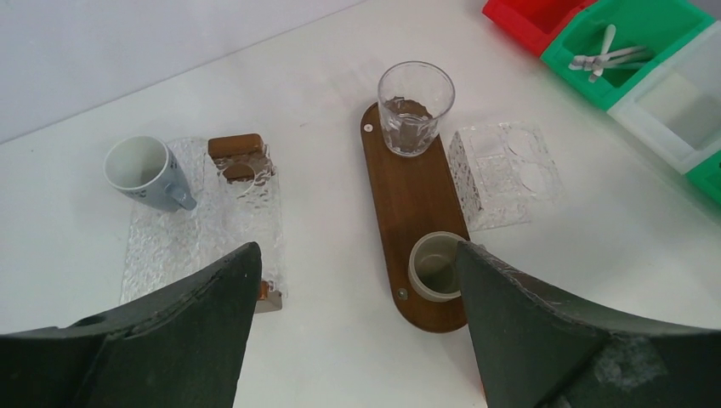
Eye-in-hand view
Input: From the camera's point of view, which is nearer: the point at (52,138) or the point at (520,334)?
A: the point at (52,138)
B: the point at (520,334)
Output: B
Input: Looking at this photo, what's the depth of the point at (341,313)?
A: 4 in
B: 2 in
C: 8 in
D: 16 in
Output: D
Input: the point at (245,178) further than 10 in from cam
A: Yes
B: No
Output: A
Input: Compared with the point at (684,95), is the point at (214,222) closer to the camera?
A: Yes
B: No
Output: A
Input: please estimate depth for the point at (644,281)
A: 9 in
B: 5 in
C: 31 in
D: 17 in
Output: D
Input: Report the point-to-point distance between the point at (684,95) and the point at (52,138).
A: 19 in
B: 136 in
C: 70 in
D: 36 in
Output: D
